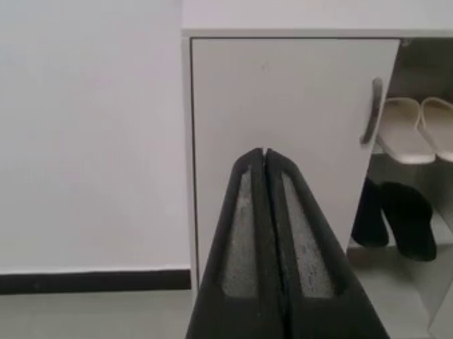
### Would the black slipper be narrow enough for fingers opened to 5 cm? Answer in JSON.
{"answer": false}

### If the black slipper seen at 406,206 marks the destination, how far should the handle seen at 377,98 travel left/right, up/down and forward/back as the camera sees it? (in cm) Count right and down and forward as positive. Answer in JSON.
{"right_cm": 15.4, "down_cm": 13.5, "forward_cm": 29.8}

